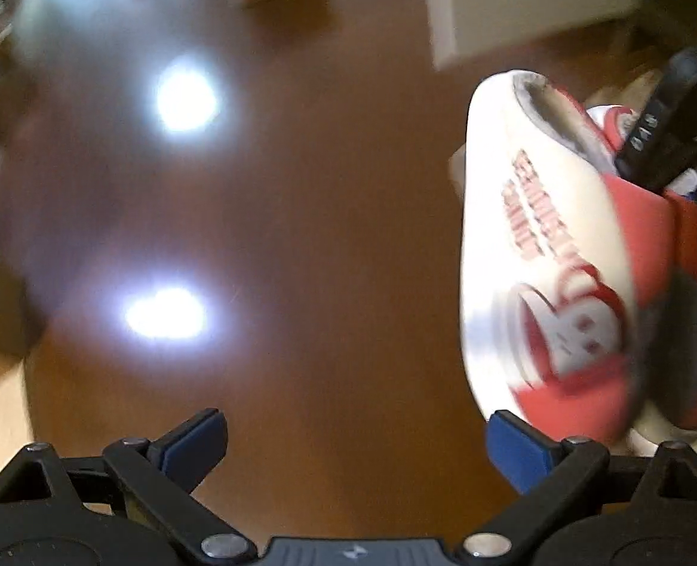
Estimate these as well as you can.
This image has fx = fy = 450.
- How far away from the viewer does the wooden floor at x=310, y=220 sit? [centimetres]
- 62.3 centimeters
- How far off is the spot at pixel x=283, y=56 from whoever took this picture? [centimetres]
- 79.2 centimeters
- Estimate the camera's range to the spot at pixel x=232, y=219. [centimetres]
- 65.4 centimeters
